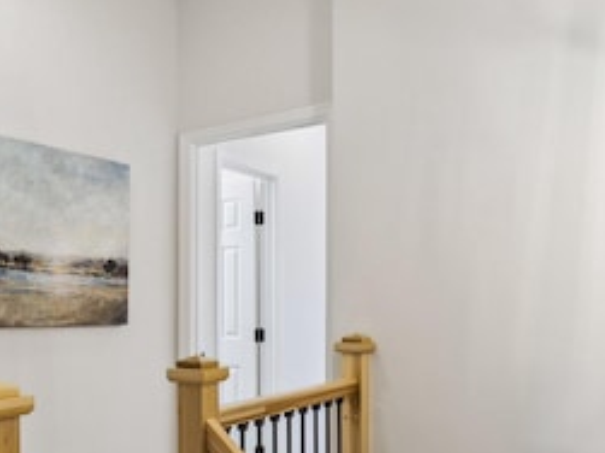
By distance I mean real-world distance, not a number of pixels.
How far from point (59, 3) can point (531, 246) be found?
2048 mm

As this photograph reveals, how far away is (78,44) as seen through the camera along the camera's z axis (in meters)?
2.95

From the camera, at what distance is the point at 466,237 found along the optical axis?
267 centimetres

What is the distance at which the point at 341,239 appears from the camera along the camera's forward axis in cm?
290

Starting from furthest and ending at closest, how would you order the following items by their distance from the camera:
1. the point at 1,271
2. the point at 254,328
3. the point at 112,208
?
the point at 254,328
the point at 112,208
the point at 1,271

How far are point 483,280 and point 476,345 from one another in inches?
9.1

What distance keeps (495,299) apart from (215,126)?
1524 millimetres

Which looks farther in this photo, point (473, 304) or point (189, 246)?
point (189, 246)

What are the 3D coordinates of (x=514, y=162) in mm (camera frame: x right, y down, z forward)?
(697, -200, 2625)

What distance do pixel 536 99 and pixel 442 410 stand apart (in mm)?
1121

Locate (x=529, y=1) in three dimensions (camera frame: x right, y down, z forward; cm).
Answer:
(73, -74, 267)

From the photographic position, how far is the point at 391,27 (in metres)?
2.91

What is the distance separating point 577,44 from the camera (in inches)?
101

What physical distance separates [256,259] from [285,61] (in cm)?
155

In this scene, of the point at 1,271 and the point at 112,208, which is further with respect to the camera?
the point at 112,208

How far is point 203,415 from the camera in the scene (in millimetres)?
1767

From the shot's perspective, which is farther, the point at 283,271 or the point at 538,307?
the point at 283,271

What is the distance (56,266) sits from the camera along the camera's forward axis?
8.80 ft

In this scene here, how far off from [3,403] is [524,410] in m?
1.85

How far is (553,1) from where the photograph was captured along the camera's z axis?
8.62ft

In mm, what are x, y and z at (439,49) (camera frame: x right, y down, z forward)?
(471, -630, 2805)

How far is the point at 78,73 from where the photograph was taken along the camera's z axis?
9.61ft

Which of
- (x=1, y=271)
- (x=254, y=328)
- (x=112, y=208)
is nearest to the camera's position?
(x=1, y=271)
